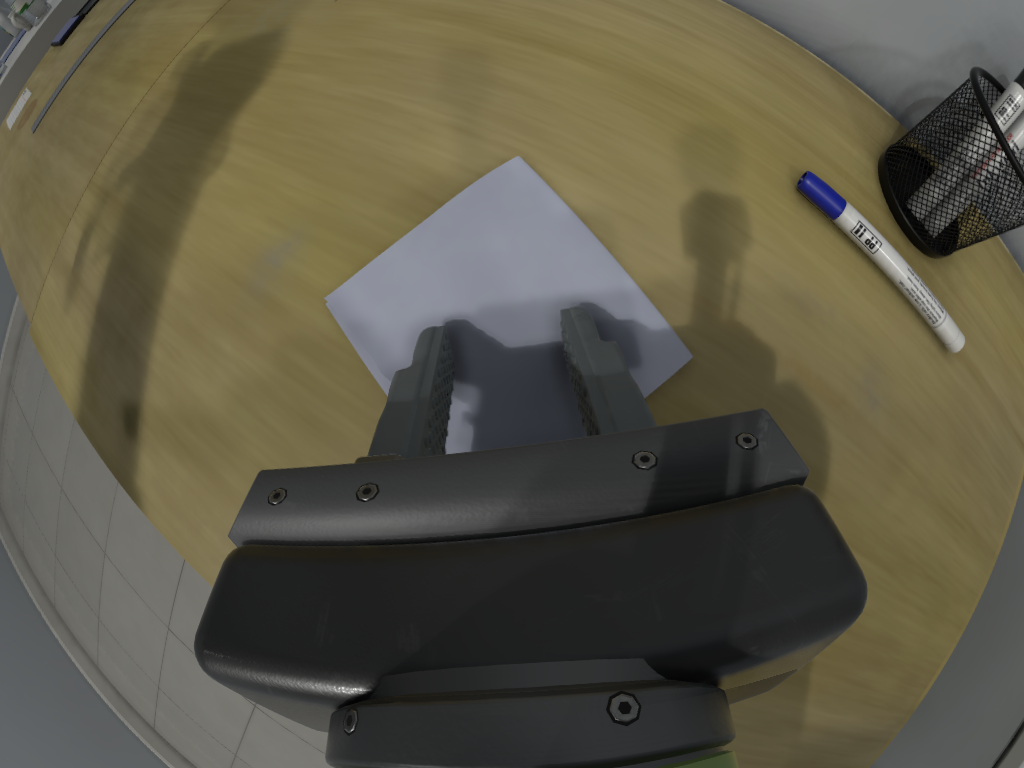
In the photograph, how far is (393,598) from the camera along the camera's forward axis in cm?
5.4

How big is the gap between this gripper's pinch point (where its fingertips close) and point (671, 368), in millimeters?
68

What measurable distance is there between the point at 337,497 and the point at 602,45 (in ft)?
0.819

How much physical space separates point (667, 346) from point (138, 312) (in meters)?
0.293

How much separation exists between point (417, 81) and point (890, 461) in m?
0.323

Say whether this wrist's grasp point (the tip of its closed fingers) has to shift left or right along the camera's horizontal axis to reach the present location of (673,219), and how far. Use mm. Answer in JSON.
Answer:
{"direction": "right", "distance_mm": 75}

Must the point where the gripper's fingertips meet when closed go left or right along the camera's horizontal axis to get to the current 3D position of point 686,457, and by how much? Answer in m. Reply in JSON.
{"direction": "right", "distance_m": 0.033}

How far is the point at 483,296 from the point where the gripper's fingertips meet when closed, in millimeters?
22

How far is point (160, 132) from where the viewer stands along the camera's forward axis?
0.635 feet

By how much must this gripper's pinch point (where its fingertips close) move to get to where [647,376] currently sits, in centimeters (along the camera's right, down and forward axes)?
(5.7, 1.4, 0.2)

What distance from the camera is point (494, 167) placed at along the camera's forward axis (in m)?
0.176

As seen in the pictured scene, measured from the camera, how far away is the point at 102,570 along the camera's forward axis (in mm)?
953

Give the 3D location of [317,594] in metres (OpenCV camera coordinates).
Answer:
(-0.030, 0.032, 0.054)

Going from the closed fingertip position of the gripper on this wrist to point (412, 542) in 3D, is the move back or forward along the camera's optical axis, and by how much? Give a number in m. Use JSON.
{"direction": "back", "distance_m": 0.098}

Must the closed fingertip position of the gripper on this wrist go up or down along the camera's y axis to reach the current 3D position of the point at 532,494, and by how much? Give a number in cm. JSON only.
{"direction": "down", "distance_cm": 3.6}

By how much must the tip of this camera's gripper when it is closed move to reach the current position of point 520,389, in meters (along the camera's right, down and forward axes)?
(0.006, 0.020, 0.005)

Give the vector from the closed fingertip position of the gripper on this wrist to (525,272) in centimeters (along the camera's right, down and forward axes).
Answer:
(0.8, -2.8, 0.7)

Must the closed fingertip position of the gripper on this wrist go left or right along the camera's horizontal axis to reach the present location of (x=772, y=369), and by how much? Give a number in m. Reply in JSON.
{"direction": "right", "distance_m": 0.119}

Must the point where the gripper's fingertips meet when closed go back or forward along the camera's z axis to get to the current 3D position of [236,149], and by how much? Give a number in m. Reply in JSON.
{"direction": "forward", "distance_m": 0.023}

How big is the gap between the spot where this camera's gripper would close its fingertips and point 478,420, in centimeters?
3.4
